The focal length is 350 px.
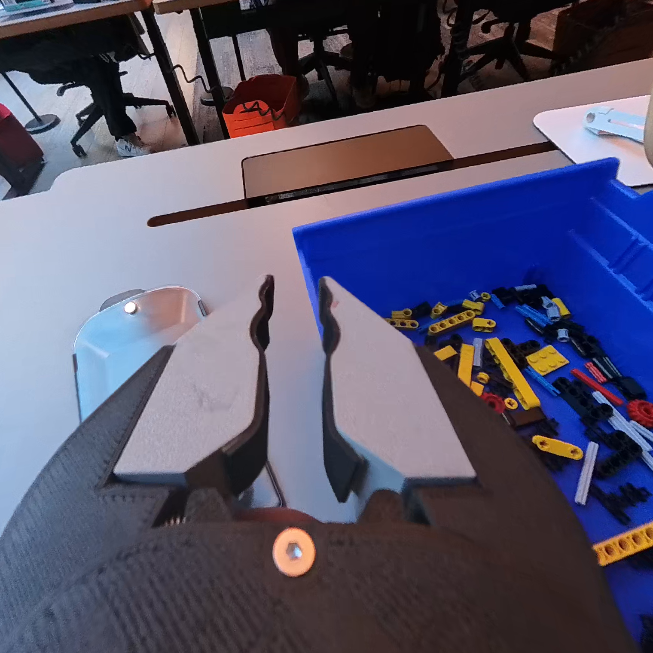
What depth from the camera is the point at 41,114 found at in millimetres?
2319

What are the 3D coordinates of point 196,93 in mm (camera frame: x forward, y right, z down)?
(2306, -926, -1654)

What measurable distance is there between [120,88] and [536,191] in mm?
2164

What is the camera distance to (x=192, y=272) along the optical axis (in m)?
0.339

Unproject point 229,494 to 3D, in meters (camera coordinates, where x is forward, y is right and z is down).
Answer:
(0.073, -0.021, 0.035)

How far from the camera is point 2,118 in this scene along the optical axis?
68.88 inches

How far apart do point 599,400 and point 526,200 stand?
0.457 ft

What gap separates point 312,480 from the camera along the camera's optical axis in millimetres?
227

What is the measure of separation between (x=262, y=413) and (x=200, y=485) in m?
0.018

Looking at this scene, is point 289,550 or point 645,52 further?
point 645,52

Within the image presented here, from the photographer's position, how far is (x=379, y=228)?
0.226m

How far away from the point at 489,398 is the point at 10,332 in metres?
0.417

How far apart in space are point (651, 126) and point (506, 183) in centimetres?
14.8

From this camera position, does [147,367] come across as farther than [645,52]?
No

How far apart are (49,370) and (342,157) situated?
1.306ft

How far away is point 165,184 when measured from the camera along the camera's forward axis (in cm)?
43.1

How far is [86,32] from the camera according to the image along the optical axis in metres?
1.161

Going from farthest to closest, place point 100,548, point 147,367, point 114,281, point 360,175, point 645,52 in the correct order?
point 645,52
point 360,175
point 114,281
point 147,367
point 100,548

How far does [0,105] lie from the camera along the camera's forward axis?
6.052 feet

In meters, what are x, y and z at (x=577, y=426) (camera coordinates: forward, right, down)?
(0.239, 0.158, 0.063)

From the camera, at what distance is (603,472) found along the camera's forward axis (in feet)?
0.720

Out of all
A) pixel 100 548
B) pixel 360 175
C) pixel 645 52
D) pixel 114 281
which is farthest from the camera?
pixel 645 52
